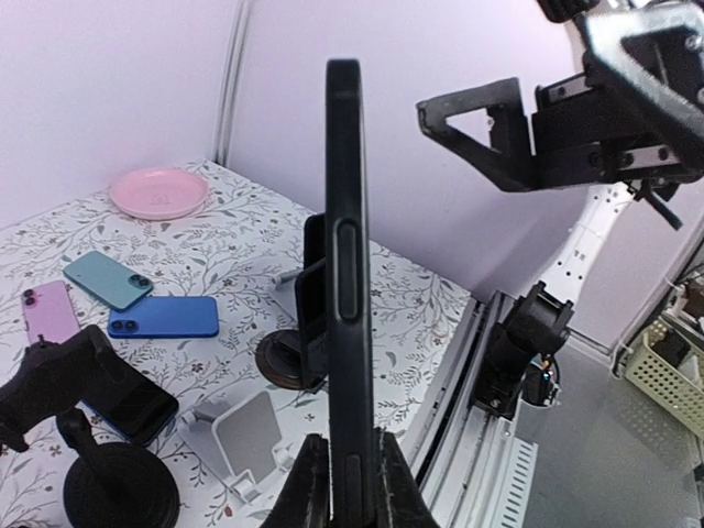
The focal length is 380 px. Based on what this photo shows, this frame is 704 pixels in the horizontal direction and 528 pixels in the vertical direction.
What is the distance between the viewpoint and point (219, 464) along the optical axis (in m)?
0.313

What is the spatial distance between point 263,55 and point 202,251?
0.476 metres

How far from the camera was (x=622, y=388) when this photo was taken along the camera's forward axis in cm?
54.7

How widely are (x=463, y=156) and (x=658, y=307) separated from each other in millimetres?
648

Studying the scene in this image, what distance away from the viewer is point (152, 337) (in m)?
0.412

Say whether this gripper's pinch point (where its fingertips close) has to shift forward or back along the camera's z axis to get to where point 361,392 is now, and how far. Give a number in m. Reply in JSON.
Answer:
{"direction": "back", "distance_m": 0.035}

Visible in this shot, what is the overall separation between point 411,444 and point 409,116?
54.9 cm

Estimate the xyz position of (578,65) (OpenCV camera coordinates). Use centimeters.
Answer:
(37.5, -31.6, 47.8)

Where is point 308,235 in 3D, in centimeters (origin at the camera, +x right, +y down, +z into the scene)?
(-4.7, -2.7, 44.2)

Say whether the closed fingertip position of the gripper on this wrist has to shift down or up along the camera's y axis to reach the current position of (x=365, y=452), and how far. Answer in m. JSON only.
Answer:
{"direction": "up", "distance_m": 0.019}

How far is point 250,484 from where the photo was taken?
28.8 centimetres

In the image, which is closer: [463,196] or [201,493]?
[201,493]

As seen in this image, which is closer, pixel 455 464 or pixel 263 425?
pixel 263 425

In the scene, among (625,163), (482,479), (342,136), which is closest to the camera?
(342,136)

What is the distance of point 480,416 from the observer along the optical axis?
44.2 centimetres

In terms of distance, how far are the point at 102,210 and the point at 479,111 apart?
70.3 centimetres

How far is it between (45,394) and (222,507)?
222 millimetres

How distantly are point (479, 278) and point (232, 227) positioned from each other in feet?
1.586

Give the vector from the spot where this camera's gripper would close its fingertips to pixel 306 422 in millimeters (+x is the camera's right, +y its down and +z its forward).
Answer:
(-46, 128, 290)

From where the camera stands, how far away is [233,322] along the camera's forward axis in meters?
0.476

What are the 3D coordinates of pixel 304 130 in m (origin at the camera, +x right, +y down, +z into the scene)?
(-0.095, -0.277, 0.774)

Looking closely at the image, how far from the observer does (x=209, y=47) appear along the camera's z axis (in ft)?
2.304

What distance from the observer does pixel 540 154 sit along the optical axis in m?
0.189

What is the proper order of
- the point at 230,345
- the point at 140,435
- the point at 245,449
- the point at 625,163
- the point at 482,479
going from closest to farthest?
the point at 625,163 → the point at 245,449 → the point at 140,435 → the point at 482,479 → the point at 230,345

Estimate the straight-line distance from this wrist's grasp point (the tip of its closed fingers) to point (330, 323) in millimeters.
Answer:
53

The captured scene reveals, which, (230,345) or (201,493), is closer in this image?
(201,493)

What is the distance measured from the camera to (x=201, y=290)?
506 millimetres
